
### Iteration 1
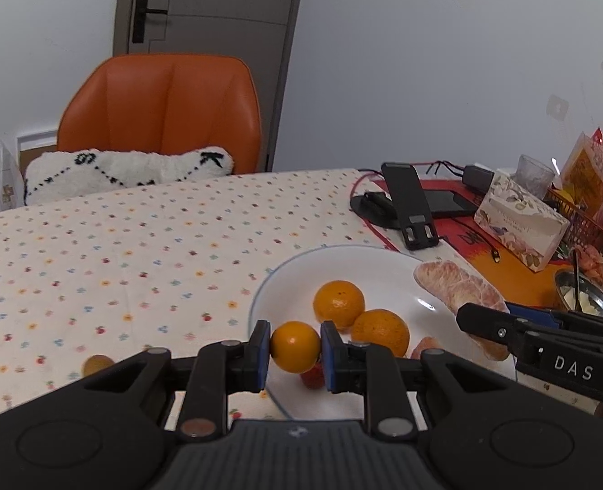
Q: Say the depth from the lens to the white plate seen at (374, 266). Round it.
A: 0.30m.
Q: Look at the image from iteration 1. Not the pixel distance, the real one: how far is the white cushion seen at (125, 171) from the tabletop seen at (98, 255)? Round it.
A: 0.37m.

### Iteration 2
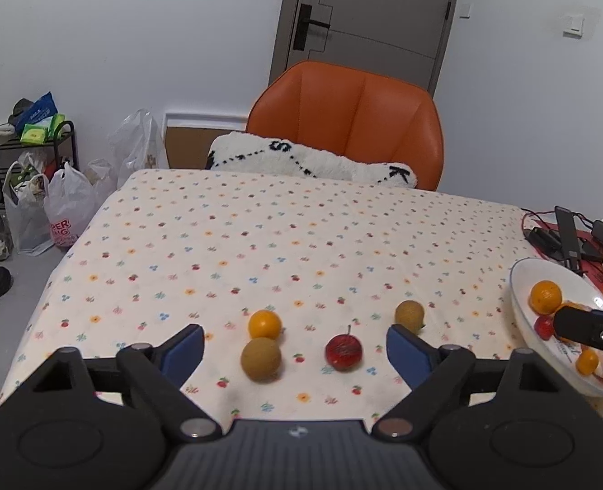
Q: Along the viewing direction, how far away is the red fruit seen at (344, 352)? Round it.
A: 0.22m.
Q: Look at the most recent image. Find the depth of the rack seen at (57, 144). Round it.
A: 1.22m.

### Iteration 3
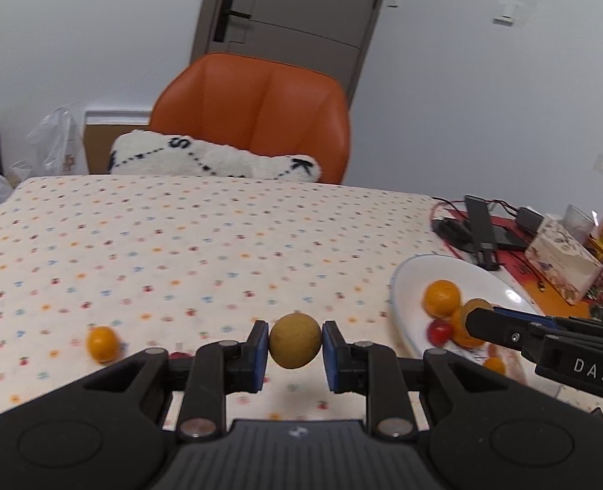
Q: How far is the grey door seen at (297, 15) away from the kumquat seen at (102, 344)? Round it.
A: 1.67m.
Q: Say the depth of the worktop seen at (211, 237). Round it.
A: 0.35m.
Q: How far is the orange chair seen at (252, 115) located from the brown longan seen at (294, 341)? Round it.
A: 0.73m.
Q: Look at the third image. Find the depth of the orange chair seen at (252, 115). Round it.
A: 0.77m.
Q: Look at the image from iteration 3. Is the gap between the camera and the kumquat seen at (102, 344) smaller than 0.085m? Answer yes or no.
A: No.
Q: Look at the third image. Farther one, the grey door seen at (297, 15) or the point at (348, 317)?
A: The grey door seen at (297, 15).
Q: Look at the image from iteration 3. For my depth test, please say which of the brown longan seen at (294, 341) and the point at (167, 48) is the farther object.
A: The point at (167, 48).
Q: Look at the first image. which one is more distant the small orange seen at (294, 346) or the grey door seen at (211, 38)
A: The grey door.
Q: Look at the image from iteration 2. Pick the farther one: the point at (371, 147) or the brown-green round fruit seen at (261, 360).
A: The point at (371, 147).
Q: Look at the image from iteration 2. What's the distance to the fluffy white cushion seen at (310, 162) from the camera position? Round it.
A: 0.73m.
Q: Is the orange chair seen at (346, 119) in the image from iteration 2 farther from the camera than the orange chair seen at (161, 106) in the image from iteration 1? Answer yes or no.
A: Yes.
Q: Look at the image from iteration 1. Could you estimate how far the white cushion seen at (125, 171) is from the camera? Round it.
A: 0.59m.
